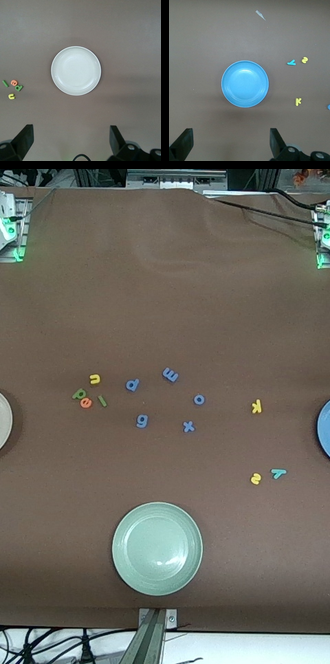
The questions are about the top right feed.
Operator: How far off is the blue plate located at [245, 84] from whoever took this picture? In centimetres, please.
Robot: Around 56.1 centimetres
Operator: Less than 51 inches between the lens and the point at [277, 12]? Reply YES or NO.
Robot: YES
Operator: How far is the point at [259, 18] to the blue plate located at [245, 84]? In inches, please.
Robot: Around 11.1 inches
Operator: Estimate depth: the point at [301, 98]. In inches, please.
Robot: Around 22.9 inches
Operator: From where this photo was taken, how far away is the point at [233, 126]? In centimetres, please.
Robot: Around 58.4 centimetres
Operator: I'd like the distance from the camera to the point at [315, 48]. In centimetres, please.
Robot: Around 56.3 centimetres
